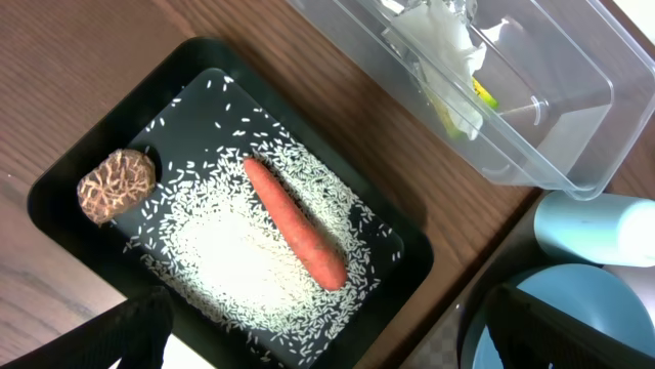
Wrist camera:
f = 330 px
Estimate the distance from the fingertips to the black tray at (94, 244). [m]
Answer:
0.251m
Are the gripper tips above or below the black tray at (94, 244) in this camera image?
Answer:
below
